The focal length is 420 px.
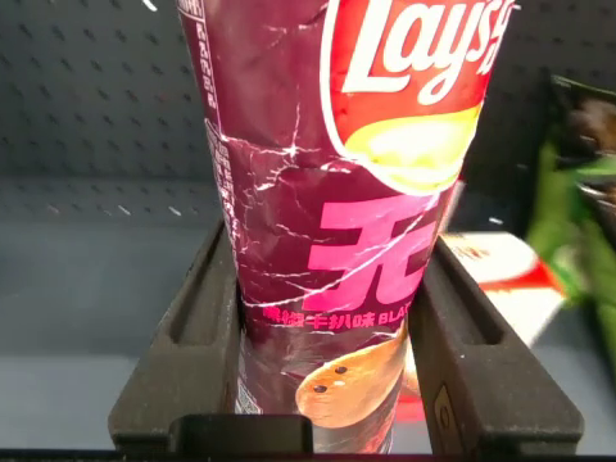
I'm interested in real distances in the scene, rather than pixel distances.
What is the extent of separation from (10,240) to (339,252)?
1.543 feet

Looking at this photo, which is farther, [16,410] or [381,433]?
[16,410]

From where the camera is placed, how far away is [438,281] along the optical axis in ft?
0.32

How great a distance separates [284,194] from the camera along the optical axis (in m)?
0.07

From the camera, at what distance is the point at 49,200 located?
1.392 ft

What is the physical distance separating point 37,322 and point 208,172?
0.20 m

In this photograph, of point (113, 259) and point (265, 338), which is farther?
point (113, 259)

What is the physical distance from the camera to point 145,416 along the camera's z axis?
0.07 metres

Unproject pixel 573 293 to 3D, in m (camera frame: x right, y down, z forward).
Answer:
(0.244, 0.057, 0.392)

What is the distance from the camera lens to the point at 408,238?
3.02 inches

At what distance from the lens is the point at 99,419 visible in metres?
0.29

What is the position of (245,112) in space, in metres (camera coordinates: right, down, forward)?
(-0.009, -0.018, 0.061)

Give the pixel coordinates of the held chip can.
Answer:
(331, 193)

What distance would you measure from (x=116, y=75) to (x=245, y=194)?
344mm

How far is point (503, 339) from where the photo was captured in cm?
8.1

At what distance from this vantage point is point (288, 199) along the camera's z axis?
0.07 meters

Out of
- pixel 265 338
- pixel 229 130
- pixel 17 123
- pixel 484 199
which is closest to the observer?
pixel 229 130

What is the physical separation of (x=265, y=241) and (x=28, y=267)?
0.42 metres
